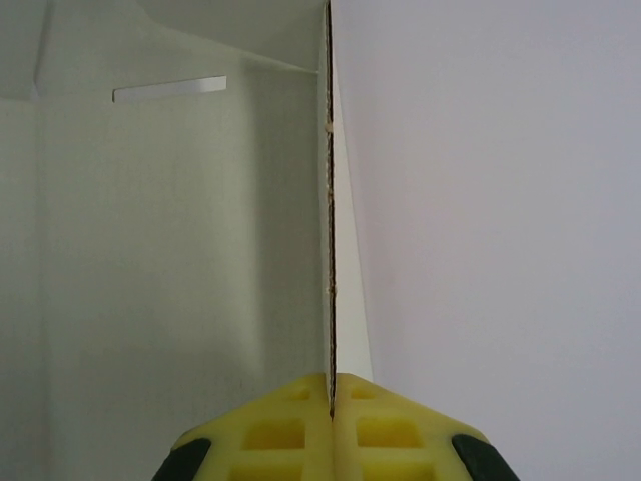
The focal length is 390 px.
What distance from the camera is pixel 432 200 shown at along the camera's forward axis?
0.45 metres

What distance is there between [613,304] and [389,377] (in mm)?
264

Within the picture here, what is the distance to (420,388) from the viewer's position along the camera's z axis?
494 mm

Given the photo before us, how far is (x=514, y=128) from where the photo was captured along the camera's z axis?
39.9 centimetres

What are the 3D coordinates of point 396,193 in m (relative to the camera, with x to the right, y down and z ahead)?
(0.087, -0.055, 0.462)

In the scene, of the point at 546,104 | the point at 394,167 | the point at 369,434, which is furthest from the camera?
the point at 394,167

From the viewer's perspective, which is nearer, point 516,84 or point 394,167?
point 516,84

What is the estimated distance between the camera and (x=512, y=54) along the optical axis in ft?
1.27

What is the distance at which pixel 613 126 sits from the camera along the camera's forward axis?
36.5 cm

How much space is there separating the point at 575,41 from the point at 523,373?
1.136 feet

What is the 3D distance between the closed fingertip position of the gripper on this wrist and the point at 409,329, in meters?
0.41

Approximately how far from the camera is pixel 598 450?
0.42 m

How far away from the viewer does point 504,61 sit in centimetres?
39.2

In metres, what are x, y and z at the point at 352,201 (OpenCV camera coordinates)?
(0.036, -0.047, 0.477)

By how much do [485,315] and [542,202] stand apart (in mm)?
138

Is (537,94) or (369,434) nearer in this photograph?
(369,434)

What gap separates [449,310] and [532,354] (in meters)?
0.10

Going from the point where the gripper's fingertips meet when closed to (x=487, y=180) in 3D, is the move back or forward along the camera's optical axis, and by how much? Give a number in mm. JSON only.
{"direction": "forward", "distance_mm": 325}

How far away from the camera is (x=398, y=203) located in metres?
0.46

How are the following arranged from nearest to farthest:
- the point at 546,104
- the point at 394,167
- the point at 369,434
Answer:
the point at 369,434 < the point at 546,104 < the point at 394,167

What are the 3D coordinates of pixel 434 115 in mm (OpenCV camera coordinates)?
(123, -137, 429)

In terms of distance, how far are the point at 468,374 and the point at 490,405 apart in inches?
1.75

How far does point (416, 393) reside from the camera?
0.50 m

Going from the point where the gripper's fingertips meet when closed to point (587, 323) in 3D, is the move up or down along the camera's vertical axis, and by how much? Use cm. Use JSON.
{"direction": "down", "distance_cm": 5.1}

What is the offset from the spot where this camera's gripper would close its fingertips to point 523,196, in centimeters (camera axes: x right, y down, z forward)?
(20.9, -8.1, 31.3)

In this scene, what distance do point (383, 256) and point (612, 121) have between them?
265 millimetres
